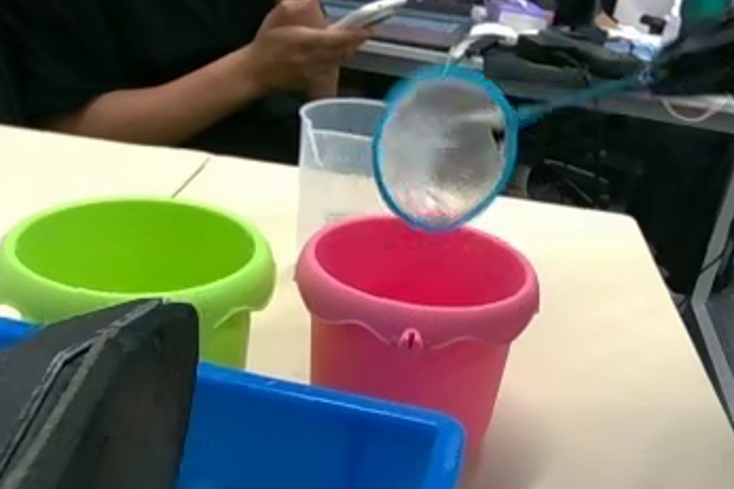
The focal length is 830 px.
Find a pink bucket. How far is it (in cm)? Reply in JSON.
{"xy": [419, 314], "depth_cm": 34.4}
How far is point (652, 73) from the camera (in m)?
0.40
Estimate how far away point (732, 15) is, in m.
0.38
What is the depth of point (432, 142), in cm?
40.9
